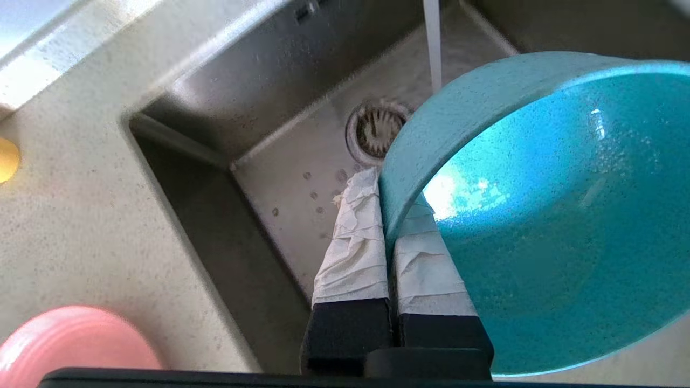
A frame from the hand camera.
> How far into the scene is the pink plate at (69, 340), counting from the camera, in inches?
About 12.6 in
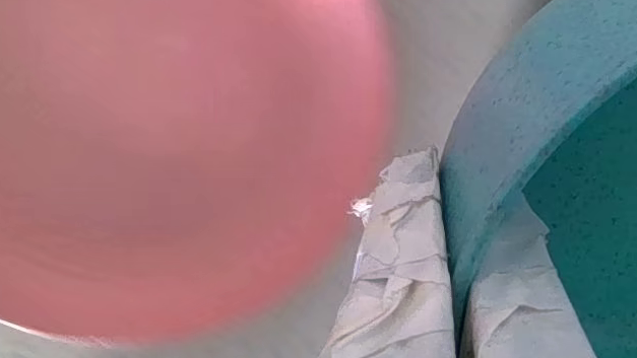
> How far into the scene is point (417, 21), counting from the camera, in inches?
About 11.2 in
